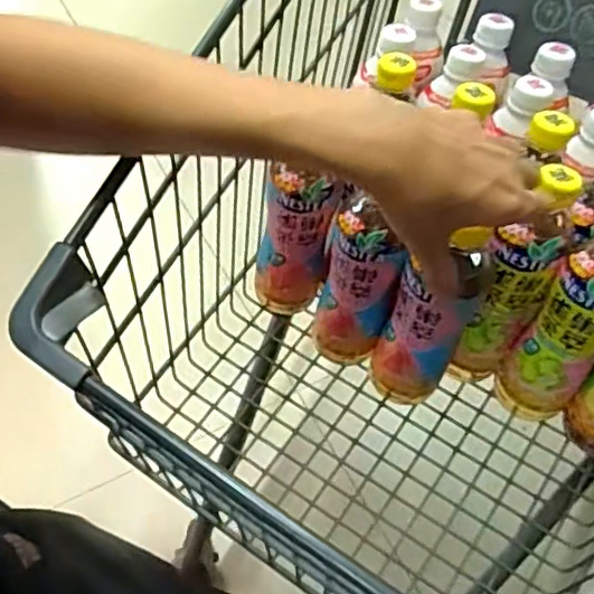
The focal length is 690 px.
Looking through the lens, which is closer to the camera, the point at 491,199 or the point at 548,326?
the point at 491,199

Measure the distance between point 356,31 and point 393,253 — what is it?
282 millimetres

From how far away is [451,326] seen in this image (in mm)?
552

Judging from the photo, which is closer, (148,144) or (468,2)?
(148,144)

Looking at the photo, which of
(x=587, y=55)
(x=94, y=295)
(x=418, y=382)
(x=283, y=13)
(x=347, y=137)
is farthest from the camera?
(x=587, y=55)

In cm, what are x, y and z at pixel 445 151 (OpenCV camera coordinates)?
(8.1, -8.0, 39.4)

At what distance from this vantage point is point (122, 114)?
0.37 metres

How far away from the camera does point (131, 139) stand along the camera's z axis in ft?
1.27

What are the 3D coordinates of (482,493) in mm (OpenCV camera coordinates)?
(158, 170, 605)

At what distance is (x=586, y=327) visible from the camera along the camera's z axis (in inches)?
21.67

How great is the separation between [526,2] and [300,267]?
13.60 inches

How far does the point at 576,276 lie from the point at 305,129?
0.27m

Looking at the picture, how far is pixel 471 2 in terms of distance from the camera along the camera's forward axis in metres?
0.76

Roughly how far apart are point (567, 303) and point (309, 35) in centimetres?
31.3

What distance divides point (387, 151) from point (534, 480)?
1.220 feet

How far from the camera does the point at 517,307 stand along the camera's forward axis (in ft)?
1.95

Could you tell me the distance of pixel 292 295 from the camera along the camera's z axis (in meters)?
0.67

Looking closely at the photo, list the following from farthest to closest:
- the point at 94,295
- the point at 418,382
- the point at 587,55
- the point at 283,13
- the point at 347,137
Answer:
the point at 587,55
the point at 418,382
the point at 283,13
the point at 94,295
the point at 347,137

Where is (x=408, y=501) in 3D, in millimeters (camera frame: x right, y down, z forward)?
(94, 175, 594)

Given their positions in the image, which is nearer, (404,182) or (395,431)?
(404,182)

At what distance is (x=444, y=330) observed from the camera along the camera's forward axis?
556mm

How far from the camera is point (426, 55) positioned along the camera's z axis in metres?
0.72

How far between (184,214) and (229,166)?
2.46 inches
